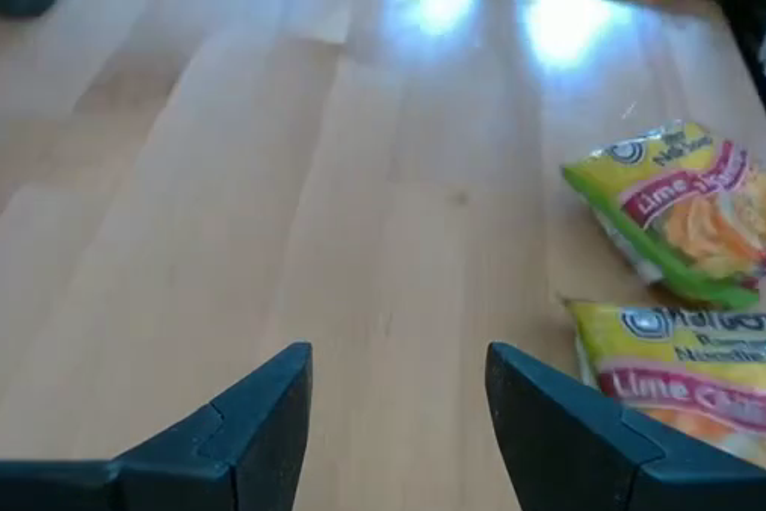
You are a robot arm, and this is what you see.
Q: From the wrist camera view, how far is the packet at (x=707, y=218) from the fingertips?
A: Roughly 226 millimetres.
